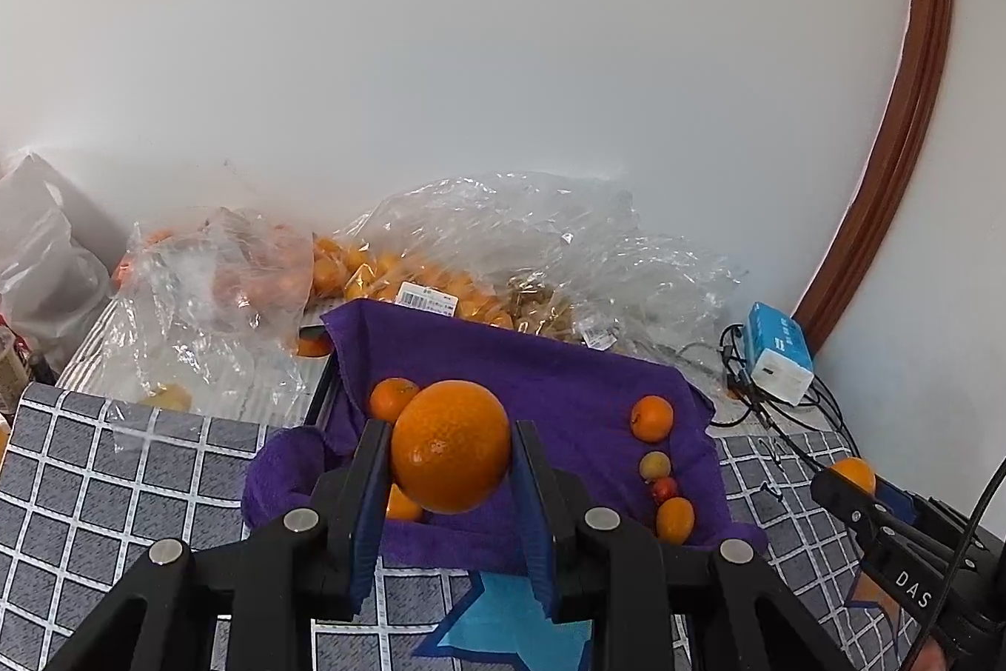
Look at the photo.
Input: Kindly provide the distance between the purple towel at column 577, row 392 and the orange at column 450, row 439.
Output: roughly 329 mm
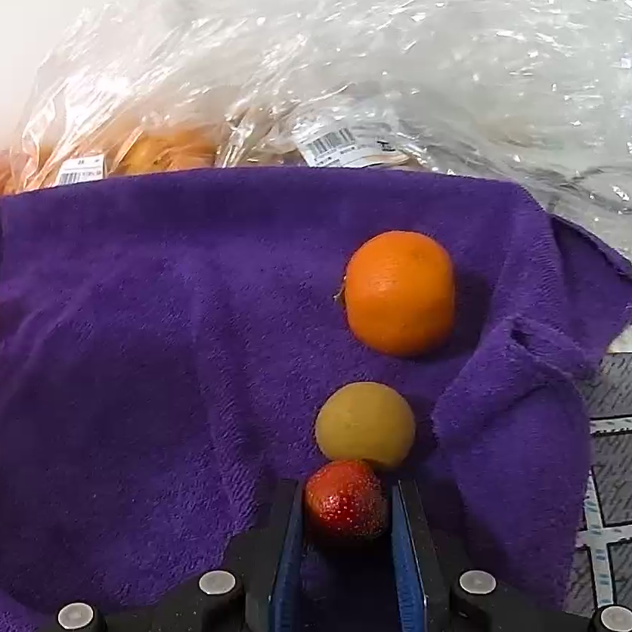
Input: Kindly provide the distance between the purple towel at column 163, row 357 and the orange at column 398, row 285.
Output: roughly 95 mm
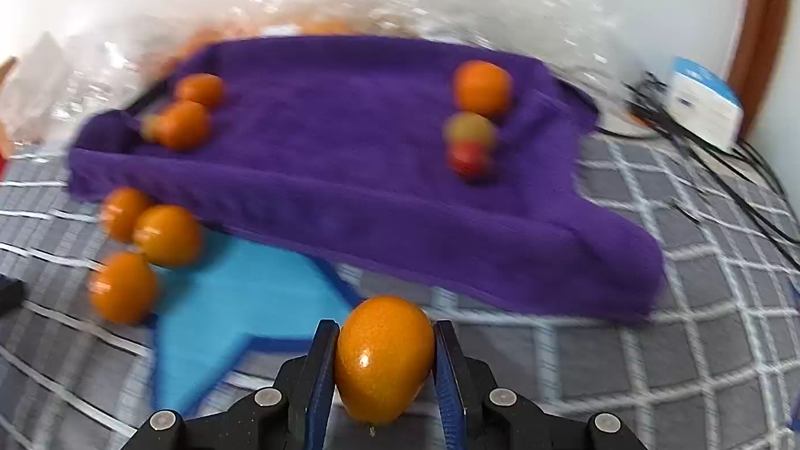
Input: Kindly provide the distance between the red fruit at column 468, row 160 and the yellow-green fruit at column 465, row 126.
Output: roughly 28 mm
